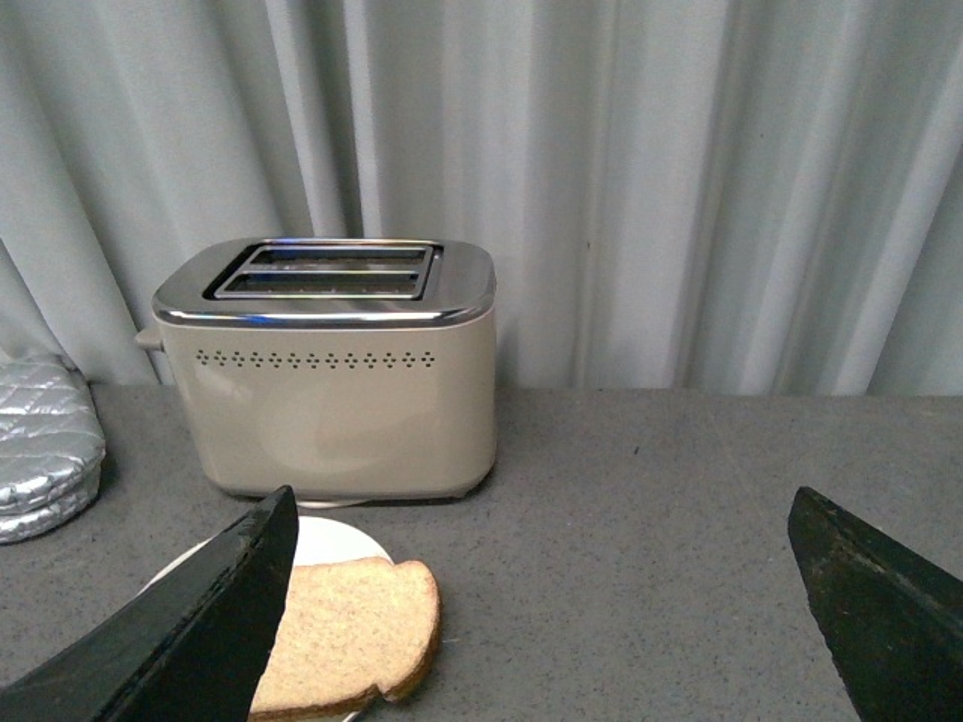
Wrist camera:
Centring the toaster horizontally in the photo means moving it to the right.
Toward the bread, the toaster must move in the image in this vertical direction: down.
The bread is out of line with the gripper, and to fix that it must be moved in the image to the right.
